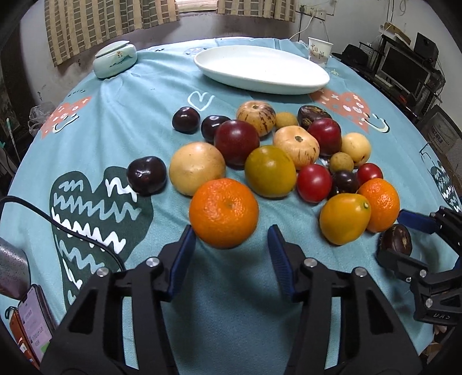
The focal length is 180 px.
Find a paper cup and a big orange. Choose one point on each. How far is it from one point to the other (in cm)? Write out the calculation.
Paper cup: at (320, 50), depth ~ 32.8 cm
Big orange: at (224, 212), depth ~ 10.2 cm
Difference across the image ~ 44.0 cm
Depth difference = 32.8 - 10.2 = 22.6 cm
Straight-line distance = sqrt(difference across the image**2 + depth difference**2) = sqrt(44.0**2 + 22.6**2) = 49.5 cm
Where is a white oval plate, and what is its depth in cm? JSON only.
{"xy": [261, 71], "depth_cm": 29.6}
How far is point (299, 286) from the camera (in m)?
0.064
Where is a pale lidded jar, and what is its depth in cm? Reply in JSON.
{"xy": [115, 59], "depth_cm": 30.2}
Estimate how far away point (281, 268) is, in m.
0.087
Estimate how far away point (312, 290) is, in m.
0.057
